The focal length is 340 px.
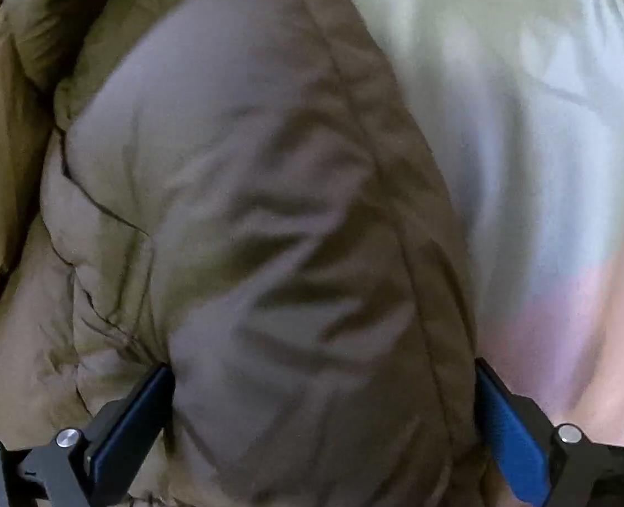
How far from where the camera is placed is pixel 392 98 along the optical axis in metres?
0.127

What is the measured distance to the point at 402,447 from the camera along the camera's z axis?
94 millimetres

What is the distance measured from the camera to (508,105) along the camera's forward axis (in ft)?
0.460

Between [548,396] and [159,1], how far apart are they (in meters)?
0.298

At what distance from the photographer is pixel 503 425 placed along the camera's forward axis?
0.086 m

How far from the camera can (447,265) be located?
0.115m

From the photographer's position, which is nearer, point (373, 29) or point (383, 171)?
point (383, 171)

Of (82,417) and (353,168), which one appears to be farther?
(82,417)

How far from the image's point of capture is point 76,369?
167 mm

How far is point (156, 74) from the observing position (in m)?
0.125

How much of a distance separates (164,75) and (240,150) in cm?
6.1

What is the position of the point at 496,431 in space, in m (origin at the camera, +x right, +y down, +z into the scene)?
(0.062, 0.060, 0.091)

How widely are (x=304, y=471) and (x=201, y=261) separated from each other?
7.9cm

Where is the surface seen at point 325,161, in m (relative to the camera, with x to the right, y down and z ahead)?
(0.004, -0.030, 0.107)

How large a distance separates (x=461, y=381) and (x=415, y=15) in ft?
0.641

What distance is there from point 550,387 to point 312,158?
157 mm

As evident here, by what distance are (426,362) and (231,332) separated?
0.064 m

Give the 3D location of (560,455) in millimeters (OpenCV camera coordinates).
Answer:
(62, 50, 57)

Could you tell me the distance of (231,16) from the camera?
115 mm

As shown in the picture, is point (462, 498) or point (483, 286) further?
point (483, 286)

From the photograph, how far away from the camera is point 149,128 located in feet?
0.418
